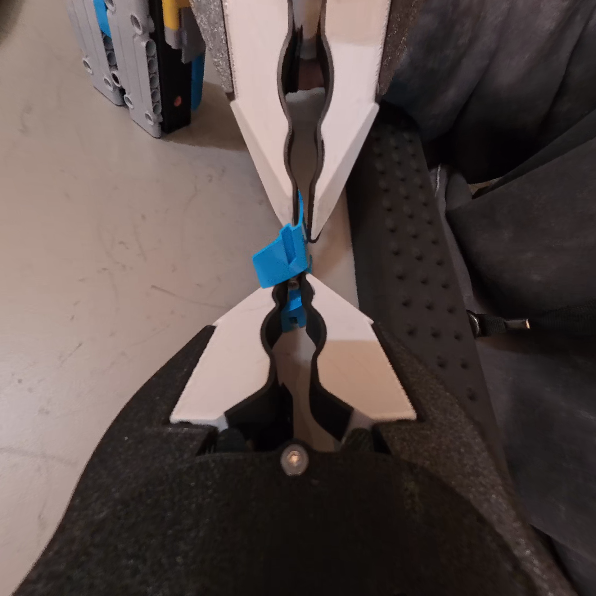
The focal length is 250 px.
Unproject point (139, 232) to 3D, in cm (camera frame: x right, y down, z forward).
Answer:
(-9.5, -3.9, 15.0)

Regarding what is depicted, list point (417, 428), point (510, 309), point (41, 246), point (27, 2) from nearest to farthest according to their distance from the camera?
point (417, 428) < point (41, 246) < point (27, 2) < point (510, 309)

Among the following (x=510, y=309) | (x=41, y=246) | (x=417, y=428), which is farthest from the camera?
(x=510, y=309)

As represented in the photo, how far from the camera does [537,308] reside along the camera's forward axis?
0.226 m

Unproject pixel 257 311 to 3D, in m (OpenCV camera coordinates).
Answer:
(-0.016, 0.005, 0.101)

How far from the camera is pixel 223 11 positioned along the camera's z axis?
0.310 feet

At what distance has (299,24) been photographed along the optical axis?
0.113 metres

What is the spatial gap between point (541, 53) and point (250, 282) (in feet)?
1.077

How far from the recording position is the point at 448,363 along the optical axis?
0.179 m

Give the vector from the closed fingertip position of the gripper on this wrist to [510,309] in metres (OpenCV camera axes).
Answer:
(0.216, 0.027, 0.102)

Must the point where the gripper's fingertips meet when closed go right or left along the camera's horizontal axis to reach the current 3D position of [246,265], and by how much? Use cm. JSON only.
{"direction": "left", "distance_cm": 3.5}

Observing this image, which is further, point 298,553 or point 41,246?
point 41,246

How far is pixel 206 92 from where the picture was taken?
0.210m

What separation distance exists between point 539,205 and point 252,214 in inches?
9.90

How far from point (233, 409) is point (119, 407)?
0.090 m

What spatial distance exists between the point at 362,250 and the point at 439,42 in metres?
0.202

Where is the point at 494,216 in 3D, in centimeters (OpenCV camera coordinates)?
(19.9, -8.2, 25.3)

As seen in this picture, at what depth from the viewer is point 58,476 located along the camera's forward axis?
0.104m

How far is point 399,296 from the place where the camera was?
0.184 metres

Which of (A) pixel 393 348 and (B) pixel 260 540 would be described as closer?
(B) pixel 260 540

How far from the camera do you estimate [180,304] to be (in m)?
0.145

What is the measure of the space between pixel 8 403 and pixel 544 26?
44.6 cm

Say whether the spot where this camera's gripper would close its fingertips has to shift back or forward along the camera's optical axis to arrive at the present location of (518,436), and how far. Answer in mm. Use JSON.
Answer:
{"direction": "forward", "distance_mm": 53}

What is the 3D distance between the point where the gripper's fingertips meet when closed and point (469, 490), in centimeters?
12.0

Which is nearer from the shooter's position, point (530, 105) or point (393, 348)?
point (393, 348)

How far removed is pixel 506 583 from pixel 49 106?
27.3cm

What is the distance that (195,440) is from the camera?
0.192 feet
